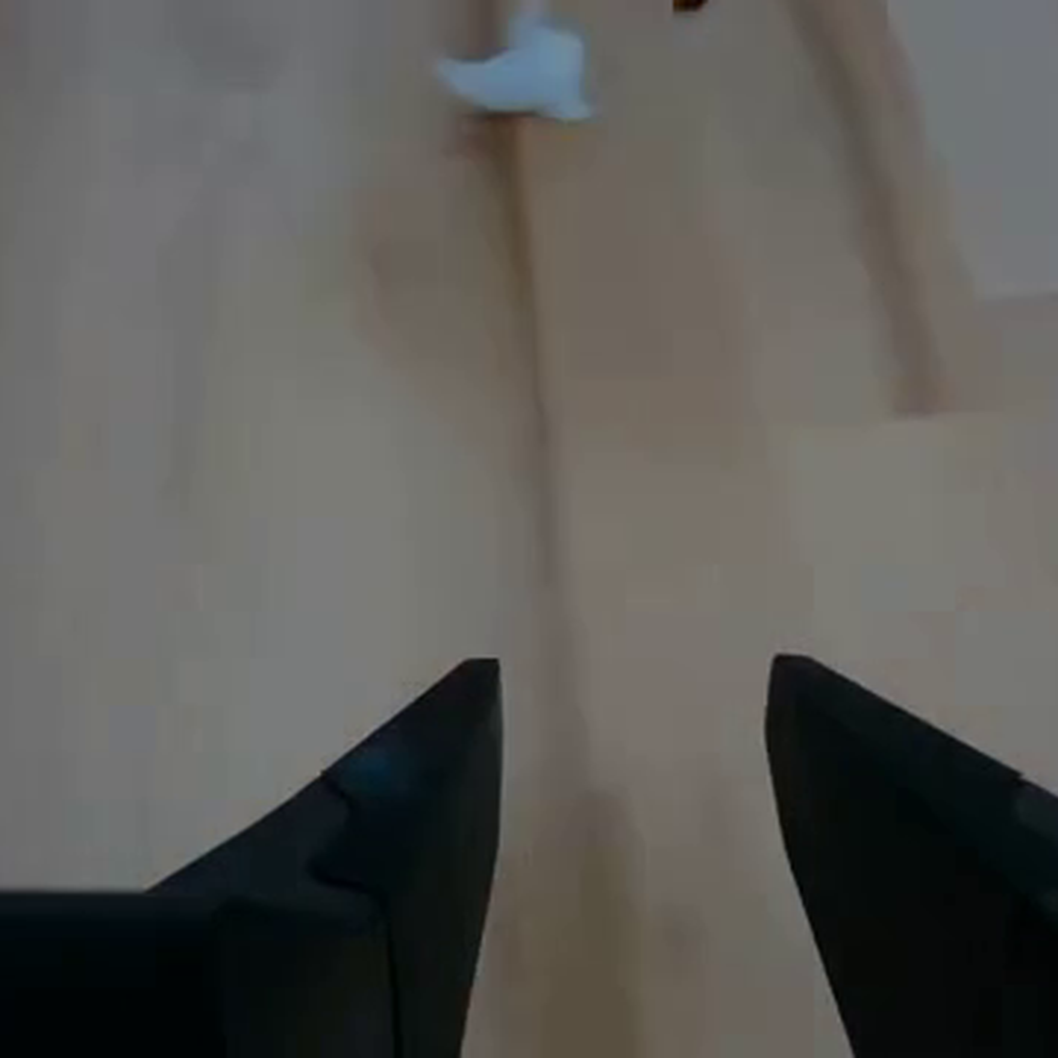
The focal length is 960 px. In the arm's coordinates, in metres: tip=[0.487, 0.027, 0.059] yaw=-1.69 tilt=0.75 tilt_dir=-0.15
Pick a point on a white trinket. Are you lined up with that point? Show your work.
White trinket: at (524, 72)
Spot straight below the gripper: (593, 777)
Offset right in the image: about -0.015 m
Offset up in the image: about 0.147 m
Image right, in the arm's axes = (cos(yaw), sin(yaw)) = (cos(-1.69), sin(-1.69)) = (-0.119, -0.993)
Image up, in the arm's axes = (-sin(yaw), cos(yaw)) = (0.993, -0.119)
Move = offset right * image right + offset up * image up = -0.015 * (-0.119, -0.993) + 0.147 * (0.993, -0.119) = (0.148, -0.003) m
New position = tip + move = (0.487, 0.027) + (0.148, -0.003) = (0.635, 0.024) m
Distance to move = sqrt(0.148^2 + (-0.003)^2) = 0.148 m
Lined up (within 0.02 m)? 0.148 >= 0.02, so no
